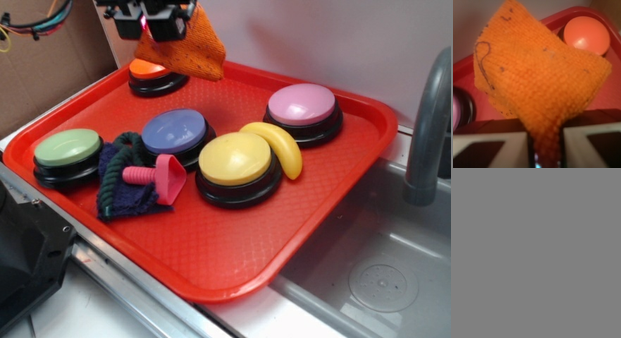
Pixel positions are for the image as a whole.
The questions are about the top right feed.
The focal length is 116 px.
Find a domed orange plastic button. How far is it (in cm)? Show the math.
Location: (586, 34)
Opposite edges: (565, 26), (610, 41)
Size in pixels = sqrt((610 - 565)^2 + (41 - 26)^2) = 47 px
True size ≈ 7.2 cm
Distance from the camera = focal length * true size / size in pixels = 116 * 7.2 / 47 = 17.8 cm
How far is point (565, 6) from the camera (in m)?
0.192
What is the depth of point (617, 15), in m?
0.181
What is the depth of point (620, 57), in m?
0.200
